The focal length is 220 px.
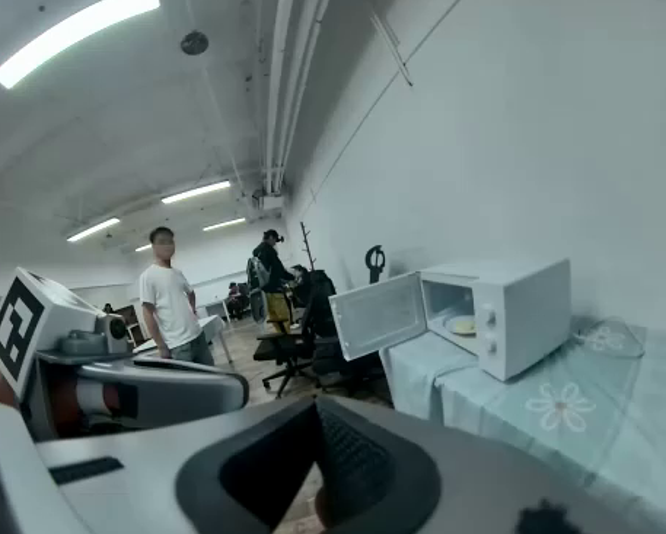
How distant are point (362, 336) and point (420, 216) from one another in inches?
36.37

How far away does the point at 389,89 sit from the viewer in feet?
4.010

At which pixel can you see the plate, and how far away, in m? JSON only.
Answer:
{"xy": [464, 324], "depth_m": 0.677}

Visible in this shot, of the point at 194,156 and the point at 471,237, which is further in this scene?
the point at 194,156

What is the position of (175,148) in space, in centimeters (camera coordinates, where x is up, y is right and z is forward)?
(193.9, -244.6, 281.9)

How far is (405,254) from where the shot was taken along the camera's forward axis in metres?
1.572

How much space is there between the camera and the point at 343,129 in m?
1.904

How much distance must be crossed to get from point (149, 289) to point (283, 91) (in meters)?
2.042

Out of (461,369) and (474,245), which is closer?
(461,369)

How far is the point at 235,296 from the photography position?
190.23 inches

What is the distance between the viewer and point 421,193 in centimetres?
127.0

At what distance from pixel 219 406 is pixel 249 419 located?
56 mm

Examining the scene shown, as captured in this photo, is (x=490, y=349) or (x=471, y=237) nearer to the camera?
(x=490, y=349)

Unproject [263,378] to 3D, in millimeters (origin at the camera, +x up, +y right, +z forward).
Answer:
(-1235, -772, 2187)

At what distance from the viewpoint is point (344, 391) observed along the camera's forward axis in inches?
65.42

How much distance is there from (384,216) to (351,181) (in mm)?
569

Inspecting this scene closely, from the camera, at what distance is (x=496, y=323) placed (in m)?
0.427

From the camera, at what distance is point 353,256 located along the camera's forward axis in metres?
2.420
